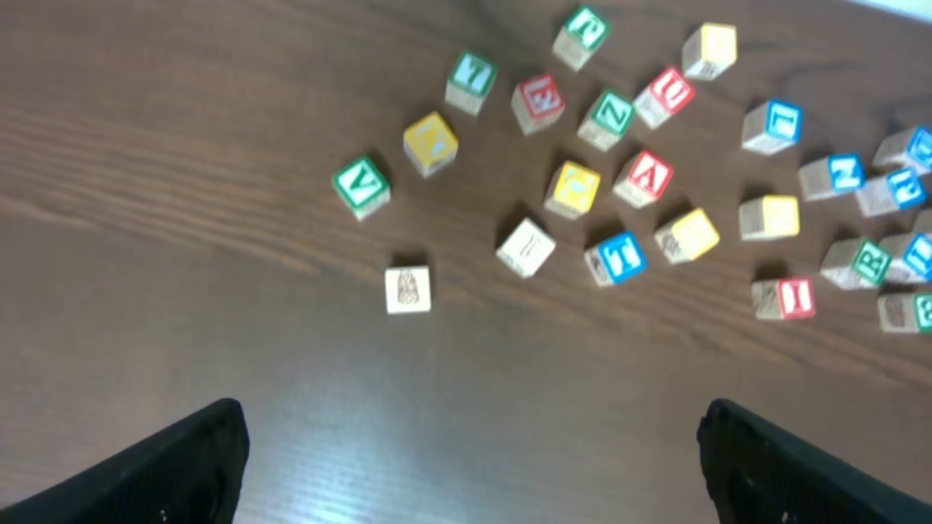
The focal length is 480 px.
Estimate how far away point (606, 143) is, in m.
0.382
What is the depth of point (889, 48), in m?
0.442
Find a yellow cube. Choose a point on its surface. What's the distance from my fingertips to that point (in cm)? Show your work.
Where the fingertips would meet: pixel (465, 429), depth: about 9.5 cm
Yellow cube: pixel (431, 144), depth: about 34.6 cm
Forward = object depth - fingertip depth = 34.6 - 9.5 = 25.1 cm
Right of the fingertips: about -2.7 cm
Down from the fingertips: about -12.0 cm
Distance = sqrt(forward^2 + right^2 + down^2) = sqrt(25.1^2 + (-2.7)^2 + (-12.0)^2) = 28.0 cm
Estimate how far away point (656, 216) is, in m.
0.393
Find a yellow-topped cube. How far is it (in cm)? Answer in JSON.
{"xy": [709, 50], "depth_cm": 38.4}
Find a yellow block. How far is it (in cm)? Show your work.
Position in the image: (693, 230)
Edge pixels: (683, 216), (706, 251)
Apparent size = sqrt((706 - 683)^2 + (251 - 216)^2) = 42 px
Actual size: about 3.3 cm
Distance = focal length * actual size / apparent size = 480 * 3.3 / 42 = 37.7 cm
